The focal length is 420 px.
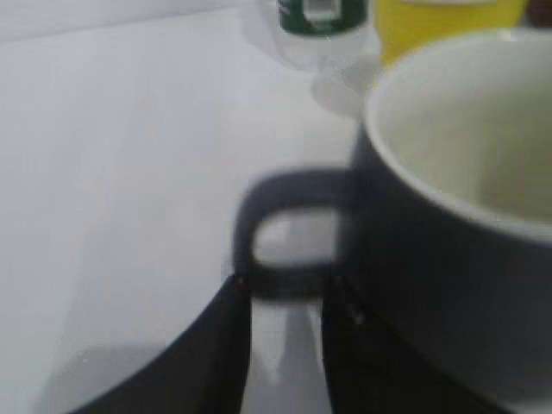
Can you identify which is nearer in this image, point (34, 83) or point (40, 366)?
point (40, 366)

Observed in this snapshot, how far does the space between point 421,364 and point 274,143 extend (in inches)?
6.57

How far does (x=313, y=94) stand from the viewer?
0.850ft

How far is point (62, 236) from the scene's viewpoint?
196 millimetres

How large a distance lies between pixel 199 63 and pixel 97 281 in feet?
0.593

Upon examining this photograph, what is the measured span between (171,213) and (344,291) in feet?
0.384

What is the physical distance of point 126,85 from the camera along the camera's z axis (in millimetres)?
291

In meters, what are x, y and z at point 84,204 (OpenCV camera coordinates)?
(-0.095, 0.006, 0.210)

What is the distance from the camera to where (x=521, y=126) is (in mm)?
132

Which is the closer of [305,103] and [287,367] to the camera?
[287,367]

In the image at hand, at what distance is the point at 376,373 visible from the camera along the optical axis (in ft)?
0.236

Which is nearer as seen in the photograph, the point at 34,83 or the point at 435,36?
the point at 435,36

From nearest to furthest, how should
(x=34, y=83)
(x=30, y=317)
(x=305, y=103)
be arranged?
1. (x=30, y=317)
2. (x=305, y=103)
3. (x=34, y=83)

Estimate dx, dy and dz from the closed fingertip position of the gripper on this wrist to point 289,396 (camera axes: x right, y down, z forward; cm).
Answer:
(0.2, 3.0, 1.8)

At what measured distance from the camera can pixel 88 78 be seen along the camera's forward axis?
304 mm

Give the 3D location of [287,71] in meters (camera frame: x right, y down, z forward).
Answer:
(0.008, -0.081, 0.282)

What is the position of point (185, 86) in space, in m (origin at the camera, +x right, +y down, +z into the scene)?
(-0.060, -0.070, 0.282)

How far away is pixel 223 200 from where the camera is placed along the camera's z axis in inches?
7.99

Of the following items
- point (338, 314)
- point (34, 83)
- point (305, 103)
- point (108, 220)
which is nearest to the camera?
point (338, 314)

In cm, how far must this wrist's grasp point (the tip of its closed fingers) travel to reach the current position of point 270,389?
3.4

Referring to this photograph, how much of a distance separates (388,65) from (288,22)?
0.084 meters

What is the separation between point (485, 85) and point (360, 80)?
5.56 inches

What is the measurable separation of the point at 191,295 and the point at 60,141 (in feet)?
0.472

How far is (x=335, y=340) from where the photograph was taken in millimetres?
98

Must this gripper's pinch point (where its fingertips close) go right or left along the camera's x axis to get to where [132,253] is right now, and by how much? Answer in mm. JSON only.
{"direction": "left", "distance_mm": 65}

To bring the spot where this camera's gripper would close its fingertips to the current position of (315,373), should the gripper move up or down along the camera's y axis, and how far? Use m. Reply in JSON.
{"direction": "down", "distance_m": 0.025}

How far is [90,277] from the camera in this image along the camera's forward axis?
17.8cm
